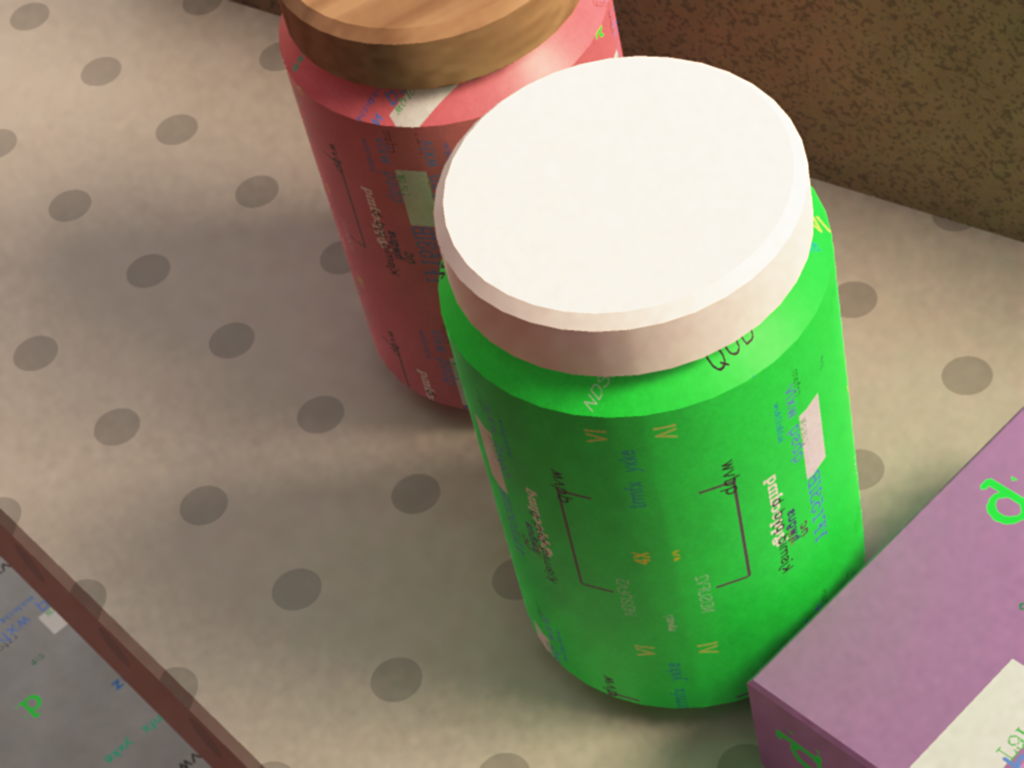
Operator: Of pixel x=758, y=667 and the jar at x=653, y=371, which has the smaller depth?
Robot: jar at x=653, y=371
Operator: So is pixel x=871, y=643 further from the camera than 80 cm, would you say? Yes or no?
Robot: No.
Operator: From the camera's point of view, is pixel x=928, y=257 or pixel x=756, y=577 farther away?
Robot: pixel x=928, y=257
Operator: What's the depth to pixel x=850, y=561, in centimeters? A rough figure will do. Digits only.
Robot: 47
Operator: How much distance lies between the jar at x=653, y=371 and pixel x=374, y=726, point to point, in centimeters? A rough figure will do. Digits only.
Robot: 12
